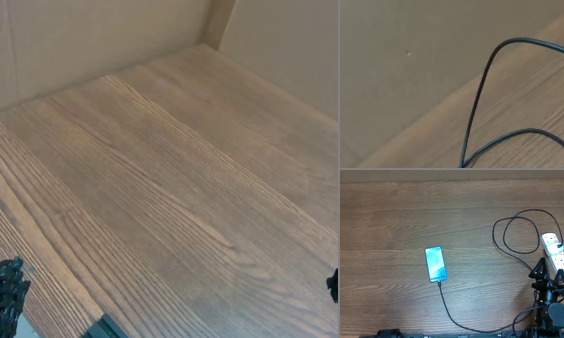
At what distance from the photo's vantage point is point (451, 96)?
0.660m

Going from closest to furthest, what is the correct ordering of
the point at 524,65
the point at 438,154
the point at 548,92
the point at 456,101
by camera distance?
the point at 548,92, the point at 438,154, the point at 524,65, the point at 456,101

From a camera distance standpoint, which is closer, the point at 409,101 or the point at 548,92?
the point at 548,92

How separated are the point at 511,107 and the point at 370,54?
0.283 meters

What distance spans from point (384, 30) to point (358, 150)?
242 millimetres

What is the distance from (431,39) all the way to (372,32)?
0.356 ft

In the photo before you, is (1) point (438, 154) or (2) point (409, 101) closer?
(1) point (438, 154)

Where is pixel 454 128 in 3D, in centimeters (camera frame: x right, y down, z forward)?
(0.6, 7.2, 55.3)

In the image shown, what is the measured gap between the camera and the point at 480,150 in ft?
1.508

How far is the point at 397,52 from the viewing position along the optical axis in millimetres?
629

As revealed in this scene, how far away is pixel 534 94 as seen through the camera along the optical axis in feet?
1.596

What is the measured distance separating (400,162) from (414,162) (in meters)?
0.039

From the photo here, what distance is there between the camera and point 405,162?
0.566m

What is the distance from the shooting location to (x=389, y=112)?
0.661 metres

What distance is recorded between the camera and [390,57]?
2.066 feet

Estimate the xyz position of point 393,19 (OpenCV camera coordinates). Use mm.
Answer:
(-105, -119, 609)

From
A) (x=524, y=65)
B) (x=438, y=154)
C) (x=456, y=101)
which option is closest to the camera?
(x=438, y=154)

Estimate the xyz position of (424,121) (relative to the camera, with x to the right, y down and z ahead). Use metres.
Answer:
(-0.051, 0.070, 0.647)

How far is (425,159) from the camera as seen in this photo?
535 mm

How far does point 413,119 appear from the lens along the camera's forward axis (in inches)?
26.47

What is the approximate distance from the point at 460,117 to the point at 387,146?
0.174m

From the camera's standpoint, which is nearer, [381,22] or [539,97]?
[539,97]

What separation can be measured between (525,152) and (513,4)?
33.2cm
